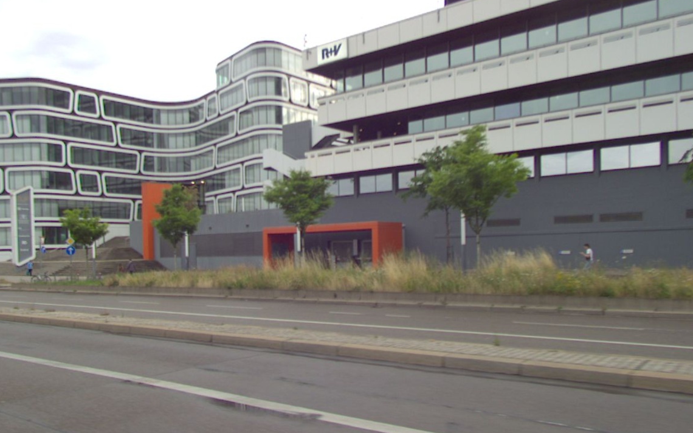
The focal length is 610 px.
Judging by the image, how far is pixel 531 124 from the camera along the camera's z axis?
4010cm

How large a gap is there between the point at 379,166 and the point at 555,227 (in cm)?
1324

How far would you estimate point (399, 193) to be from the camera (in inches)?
1611

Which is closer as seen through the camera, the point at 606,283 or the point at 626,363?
the point at 626,363

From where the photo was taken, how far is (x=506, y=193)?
945 inches

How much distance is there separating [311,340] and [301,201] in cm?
1948

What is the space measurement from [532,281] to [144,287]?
67.3 feet

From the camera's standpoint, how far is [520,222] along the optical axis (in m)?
41.8

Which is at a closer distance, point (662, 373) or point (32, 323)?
point (662, 373)

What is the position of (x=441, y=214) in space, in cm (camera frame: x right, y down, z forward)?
(677, -10, 4516)

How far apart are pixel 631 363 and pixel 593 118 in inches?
1318

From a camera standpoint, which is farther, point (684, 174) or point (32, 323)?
point (684, 174)

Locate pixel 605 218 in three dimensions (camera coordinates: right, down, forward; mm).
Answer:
(15681, 155, 38831)

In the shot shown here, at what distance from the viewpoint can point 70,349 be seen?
9.89m

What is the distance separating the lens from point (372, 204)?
160ft

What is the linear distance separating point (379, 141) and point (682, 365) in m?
40.0

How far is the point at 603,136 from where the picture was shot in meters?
37.7

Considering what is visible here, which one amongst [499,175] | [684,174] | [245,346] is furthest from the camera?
[684,174]

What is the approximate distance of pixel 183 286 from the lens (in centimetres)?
2991

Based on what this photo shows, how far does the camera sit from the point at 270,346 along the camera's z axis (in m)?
10.1

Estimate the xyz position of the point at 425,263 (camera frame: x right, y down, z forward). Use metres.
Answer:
(3.09, 1.80, 24.31)

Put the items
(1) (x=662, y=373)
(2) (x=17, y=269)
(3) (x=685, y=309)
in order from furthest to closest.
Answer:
(2) (x=17, y=269)
(3) (x=685, y=309)
(1) (x=662, y=373)

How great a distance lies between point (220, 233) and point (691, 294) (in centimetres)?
4667
